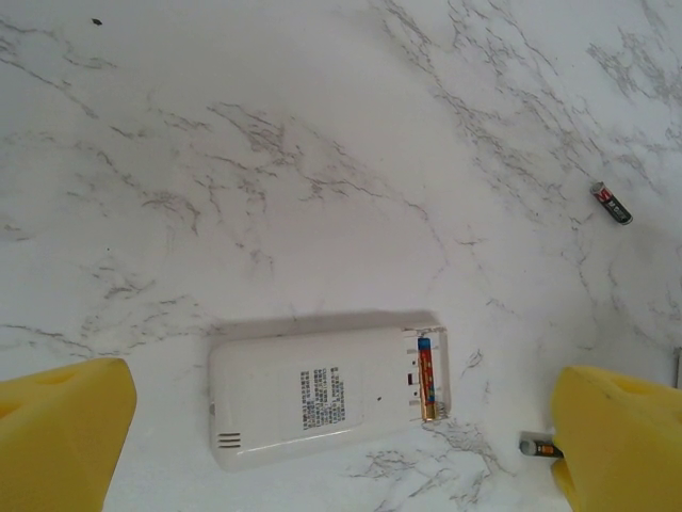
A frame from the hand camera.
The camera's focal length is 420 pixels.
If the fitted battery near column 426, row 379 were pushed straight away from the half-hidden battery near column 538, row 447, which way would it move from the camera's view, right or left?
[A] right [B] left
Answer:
[B] left
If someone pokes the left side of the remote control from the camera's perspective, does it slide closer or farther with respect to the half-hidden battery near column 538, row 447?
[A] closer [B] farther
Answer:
[A] closer
